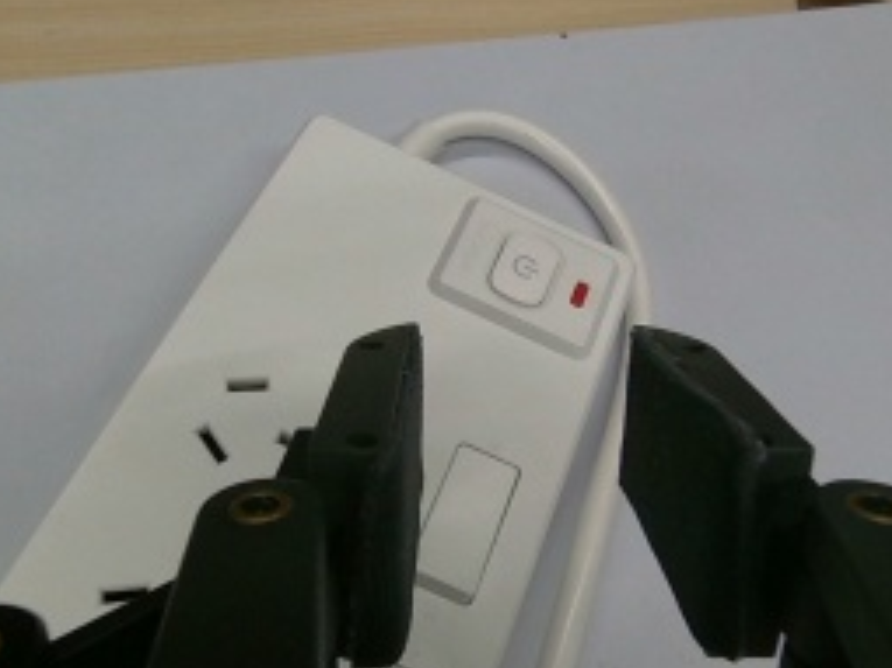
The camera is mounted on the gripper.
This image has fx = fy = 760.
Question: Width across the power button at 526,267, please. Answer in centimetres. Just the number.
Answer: 1.3

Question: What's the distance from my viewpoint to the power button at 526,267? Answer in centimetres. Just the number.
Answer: 17.1

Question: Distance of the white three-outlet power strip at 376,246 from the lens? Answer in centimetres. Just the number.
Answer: 16.8

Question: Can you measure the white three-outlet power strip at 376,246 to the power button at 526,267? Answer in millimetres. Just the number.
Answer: 34

